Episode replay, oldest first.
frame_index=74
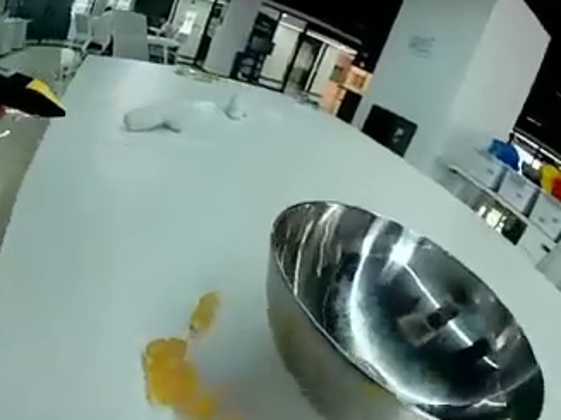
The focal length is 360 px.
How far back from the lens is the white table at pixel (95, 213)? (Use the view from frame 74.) The depth is 30.8 cm.
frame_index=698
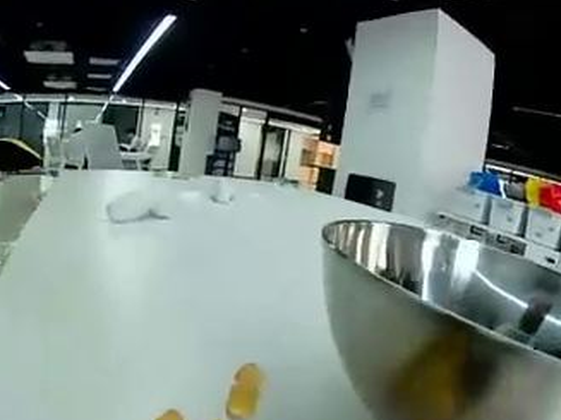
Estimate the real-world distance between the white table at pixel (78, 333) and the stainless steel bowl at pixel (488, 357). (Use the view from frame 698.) I'd say 21.8 cm.
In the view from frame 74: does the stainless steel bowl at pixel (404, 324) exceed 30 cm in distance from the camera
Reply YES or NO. NO
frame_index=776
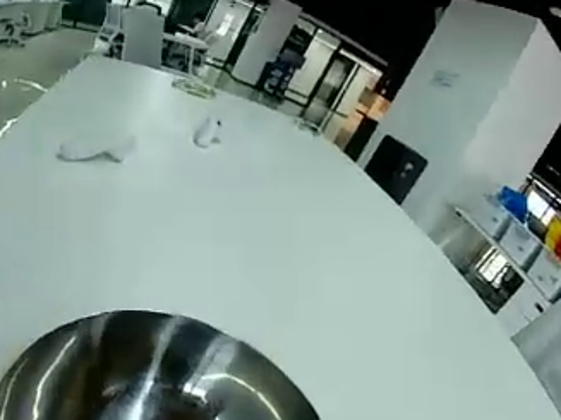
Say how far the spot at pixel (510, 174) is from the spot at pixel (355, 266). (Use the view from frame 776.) My estimate is 300.4 cm.
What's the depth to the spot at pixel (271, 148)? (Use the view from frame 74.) Its depth is about 72.6 cm.
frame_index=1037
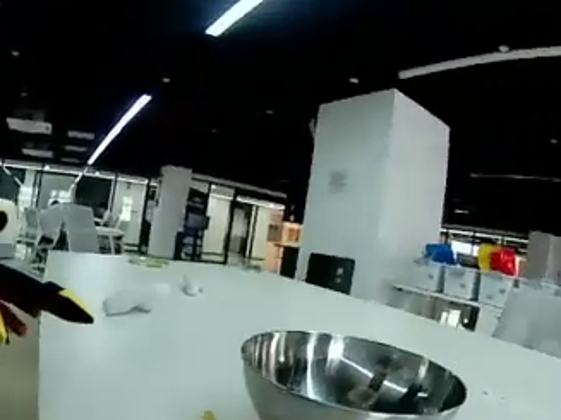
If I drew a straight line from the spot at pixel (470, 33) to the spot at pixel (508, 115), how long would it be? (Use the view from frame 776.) 82.8 cm
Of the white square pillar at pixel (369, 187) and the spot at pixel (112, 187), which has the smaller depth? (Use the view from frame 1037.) The white square pillar at pixel (369, 187), I think.
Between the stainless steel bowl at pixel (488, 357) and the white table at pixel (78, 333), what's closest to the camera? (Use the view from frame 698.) The stainless steel bowl.
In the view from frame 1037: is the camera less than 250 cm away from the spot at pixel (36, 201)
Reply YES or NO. NO
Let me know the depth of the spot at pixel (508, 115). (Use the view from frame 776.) 249.1 cm or so.
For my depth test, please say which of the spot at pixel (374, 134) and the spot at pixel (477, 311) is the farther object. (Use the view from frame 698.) Farther: the spot at pixel (374, 134)
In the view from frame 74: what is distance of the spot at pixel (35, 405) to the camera That's 13.3 cm.
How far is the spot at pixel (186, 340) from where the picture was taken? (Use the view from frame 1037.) Depth: 55.1 cm.
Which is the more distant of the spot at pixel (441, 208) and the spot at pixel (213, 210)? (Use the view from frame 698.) The spot at pixel (441, 208) is the farther one.
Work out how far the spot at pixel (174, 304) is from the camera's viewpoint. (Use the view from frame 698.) Somewhere near 26.1 cm.
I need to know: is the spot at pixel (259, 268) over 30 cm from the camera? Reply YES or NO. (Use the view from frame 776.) YES
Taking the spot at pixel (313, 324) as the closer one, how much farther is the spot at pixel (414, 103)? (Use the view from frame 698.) Looks like 262.5 cm.
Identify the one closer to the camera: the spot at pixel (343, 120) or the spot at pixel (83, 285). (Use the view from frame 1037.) The spot at pixel (83, 285) is closer.
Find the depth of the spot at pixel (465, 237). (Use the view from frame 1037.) Estimated at 649.1 cm.
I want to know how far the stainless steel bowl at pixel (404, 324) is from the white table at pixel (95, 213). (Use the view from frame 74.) About 28.3 cm.
